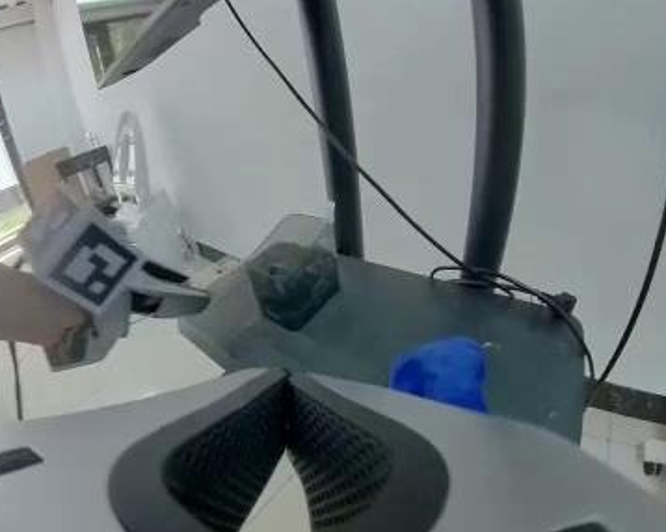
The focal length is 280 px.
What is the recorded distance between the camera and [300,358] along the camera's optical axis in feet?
1.013

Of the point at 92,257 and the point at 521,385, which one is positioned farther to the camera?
the point at 521,385

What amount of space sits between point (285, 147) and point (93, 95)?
7.565 ft

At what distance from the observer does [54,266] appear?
0.142m

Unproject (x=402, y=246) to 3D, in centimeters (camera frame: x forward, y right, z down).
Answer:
(84.5, 21.0, -5.7)

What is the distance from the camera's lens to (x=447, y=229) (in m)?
0.739

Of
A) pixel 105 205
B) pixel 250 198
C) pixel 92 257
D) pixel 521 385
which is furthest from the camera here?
pixel 105 205

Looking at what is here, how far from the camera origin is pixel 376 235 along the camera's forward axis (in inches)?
34.46

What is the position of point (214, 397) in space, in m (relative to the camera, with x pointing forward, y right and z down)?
(0.081, -0.036, 0.042)

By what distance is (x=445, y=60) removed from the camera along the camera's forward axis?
512 mm

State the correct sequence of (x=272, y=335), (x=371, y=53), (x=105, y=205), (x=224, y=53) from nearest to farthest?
1. (x=272, y=335)
2. (x=371, y=53)
3. (x=224, y=53)
4. (x=105, y=205)

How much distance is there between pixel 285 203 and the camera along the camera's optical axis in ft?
3.391

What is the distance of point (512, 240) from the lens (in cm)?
65.1

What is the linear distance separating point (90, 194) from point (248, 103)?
288.1cm

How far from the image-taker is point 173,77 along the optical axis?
1.011 metres

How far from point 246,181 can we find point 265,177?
0.124 meters

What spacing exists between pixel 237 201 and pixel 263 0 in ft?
2.673

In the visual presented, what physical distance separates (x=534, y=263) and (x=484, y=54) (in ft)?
1.948

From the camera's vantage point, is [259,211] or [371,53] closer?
[371,53]

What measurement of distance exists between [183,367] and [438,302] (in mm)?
1276

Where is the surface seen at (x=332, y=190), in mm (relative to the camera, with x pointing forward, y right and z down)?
(394, 0, -108)

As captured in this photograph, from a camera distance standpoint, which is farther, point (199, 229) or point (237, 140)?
point (199, 229)

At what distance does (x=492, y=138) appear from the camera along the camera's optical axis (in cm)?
24.9
